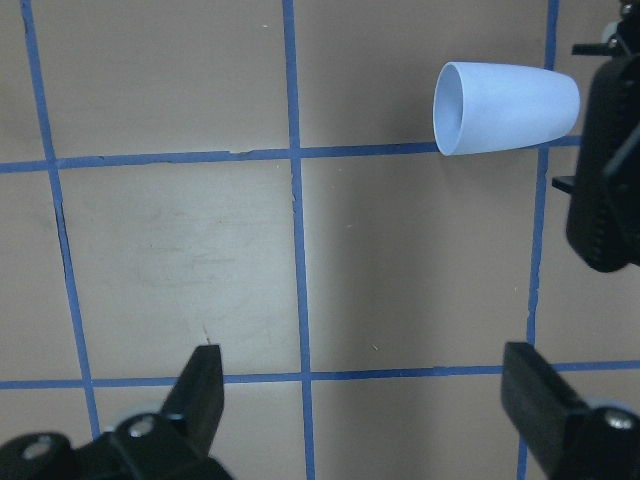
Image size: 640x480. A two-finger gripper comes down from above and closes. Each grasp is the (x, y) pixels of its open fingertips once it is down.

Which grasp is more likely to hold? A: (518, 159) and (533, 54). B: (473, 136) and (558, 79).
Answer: A

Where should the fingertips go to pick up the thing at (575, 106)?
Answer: [[514, 157], [517, 56]]

